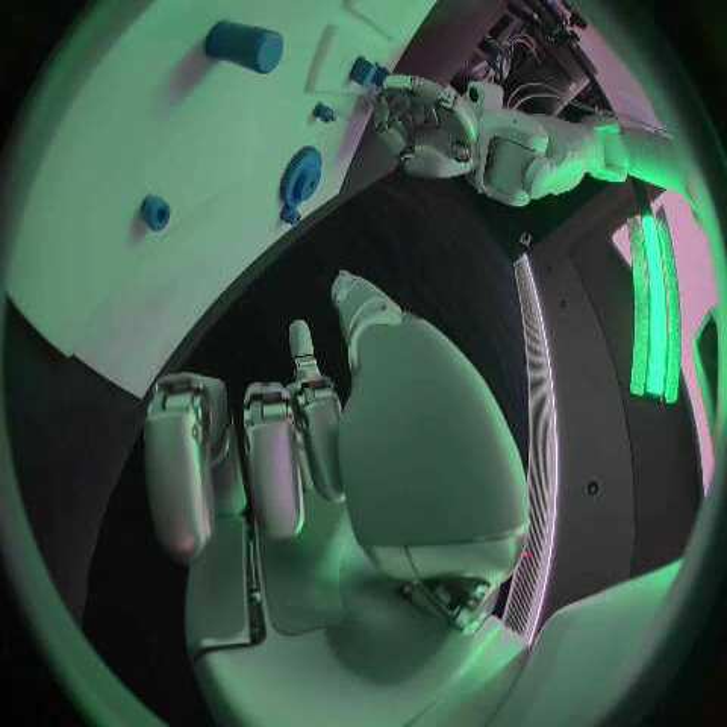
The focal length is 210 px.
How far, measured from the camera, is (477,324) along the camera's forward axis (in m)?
1.096

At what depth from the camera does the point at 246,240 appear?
0.185 meters

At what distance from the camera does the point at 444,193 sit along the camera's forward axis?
4.990ft

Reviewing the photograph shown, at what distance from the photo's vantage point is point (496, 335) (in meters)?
1.172

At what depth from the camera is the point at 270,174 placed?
0.496ft

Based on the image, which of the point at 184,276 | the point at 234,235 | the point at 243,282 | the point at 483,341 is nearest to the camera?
the point at 184,276

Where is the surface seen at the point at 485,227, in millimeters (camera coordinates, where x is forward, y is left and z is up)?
(1743, -1347, 1147)

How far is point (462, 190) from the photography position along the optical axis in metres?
1.828

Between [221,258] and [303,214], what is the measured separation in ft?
0.509

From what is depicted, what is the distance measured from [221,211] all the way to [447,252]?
1342 millimetres

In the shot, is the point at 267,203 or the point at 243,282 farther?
the point at 243,282

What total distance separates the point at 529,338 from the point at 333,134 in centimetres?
188.1

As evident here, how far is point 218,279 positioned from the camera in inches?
7.05

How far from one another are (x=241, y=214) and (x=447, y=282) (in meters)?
1.131

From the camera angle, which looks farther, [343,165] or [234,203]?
[343,165]

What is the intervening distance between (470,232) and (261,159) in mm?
1875

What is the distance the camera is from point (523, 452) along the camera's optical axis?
100.2cm

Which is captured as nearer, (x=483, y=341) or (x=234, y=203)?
(x=234, y=203)

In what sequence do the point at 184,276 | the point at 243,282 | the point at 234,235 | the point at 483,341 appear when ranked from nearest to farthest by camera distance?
1. the point at 184,276
2. the point at 234,235
3. the point at 243,282
4. the point at 483,341

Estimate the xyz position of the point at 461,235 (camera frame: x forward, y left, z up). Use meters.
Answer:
(1.366, -0.805, 0.800)

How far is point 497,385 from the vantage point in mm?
1032

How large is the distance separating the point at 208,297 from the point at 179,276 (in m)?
0.060

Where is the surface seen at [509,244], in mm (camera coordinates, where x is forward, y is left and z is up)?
(1822, -1741, 1091)
